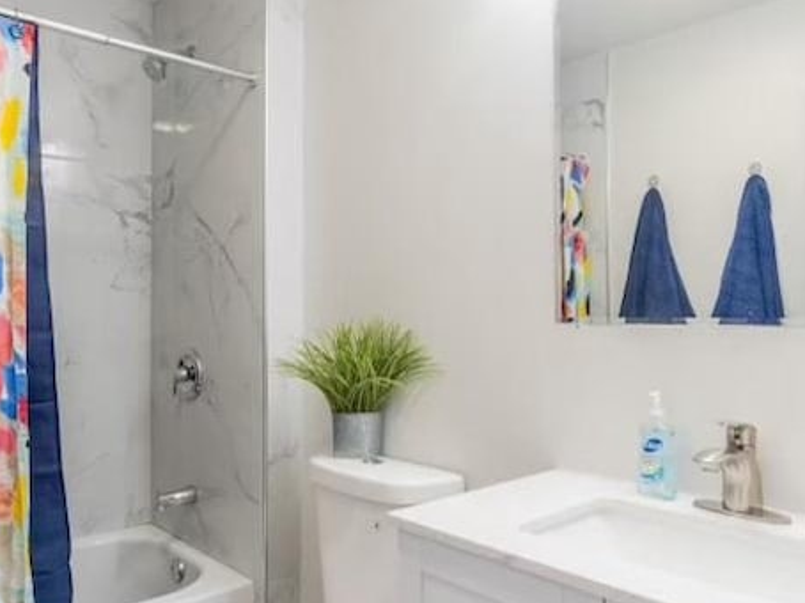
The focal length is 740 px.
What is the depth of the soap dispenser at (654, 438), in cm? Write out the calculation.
Opposite edges: (657, 391), (656, 498)
Real size ≈ 18.2 cm
Apparent size = √((657 - 656)² + (498 - 391)²) = 107 px
Distance from the camera = focal length · real size / apparent size = 740 · 18.2 / 107 = 125.9 cm
